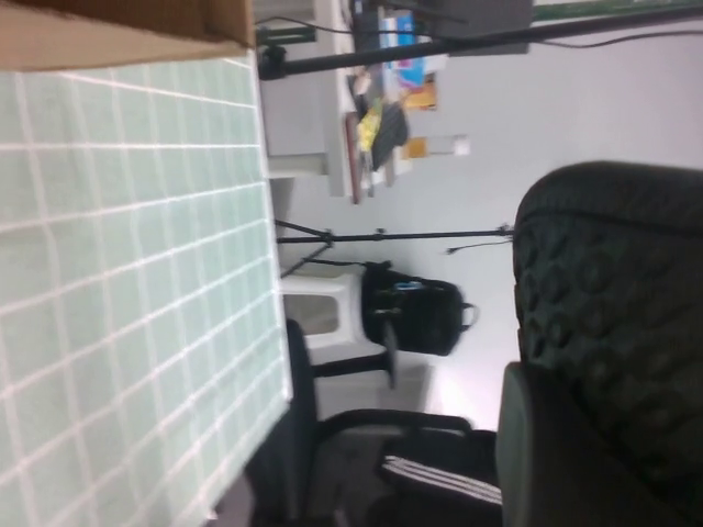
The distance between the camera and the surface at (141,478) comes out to 0.4m.
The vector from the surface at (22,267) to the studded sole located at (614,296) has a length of 0.3m.
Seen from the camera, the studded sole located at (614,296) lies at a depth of 0.1m.
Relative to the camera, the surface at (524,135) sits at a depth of 2.4m.
